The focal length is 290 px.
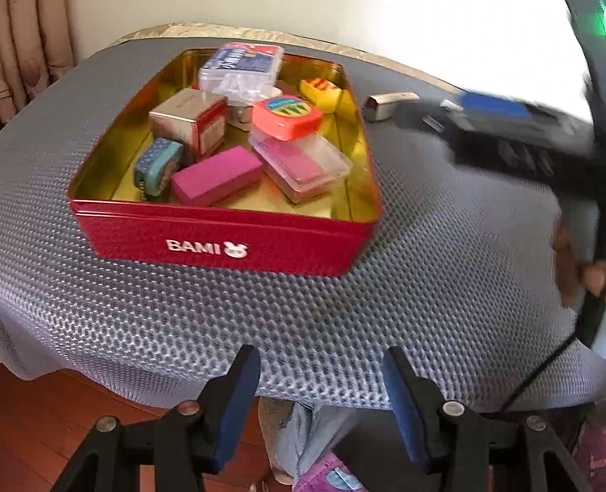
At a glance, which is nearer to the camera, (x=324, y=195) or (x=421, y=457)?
(x=421, y=457)

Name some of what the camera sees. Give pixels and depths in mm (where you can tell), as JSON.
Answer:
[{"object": "red tin", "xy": [226, 245], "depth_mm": 151}, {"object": "pink block", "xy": [215, 176], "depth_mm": 189}, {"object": "clear blue-labelled box", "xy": [241, 67]}, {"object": "pink insert", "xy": [300, 165], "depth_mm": 208}, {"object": "orange-red tape measure", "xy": [287, 117], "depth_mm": 200}, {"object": "grey-matted bench", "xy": [421, 278], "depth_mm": 199}]

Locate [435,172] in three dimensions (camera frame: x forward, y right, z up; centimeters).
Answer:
(27.5, 13.5, 7.9)

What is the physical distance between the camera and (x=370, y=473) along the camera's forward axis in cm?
15.3

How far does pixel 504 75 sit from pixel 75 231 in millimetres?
742

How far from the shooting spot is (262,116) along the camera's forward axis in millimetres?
203

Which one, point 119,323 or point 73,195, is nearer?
point 73,195

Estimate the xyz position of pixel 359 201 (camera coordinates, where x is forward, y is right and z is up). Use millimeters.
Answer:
(184, 36, 29)

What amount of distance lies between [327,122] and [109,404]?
0.78 metres

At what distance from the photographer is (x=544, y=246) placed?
25.9cm

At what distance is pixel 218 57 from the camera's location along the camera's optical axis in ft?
0.68

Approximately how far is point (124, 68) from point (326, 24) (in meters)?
0.37

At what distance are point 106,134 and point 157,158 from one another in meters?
0.04

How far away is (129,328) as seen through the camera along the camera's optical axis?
0.479ft

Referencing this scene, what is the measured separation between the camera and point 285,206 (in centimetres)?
21.0

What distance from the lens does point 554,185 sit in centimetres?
9.3

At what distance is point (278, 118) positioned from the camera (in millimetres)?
198

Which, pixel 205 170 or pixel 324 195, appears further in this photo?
pixel 324 195
